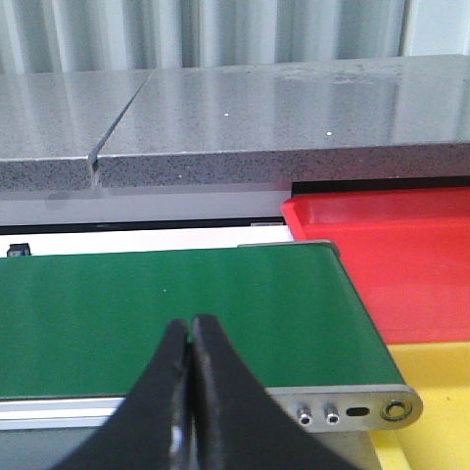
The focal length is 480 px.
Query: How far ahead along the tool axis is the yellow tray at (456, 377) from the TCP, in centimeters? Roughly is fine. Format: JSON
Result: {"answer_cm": 18}
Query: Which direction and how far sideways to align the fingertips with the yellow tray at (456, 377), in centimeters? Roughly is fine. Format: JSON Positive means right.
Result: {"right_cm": 18}
